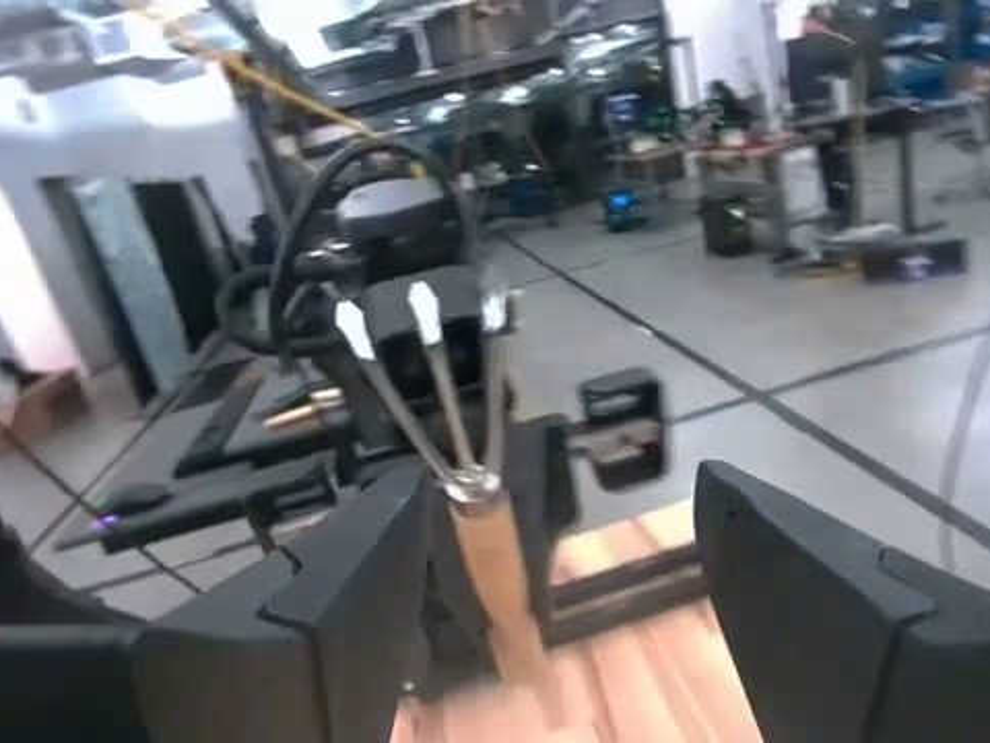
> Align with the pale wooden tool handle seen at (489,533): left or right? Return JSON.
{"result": "left"}
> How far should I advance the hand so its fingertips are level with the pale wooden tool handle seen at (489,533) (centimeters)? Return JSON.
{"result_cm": 6.9}
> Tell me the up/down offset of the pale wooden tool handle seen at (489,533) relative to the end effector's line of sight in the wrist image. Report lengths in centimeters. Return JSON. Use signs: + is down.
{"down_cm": 5.5}
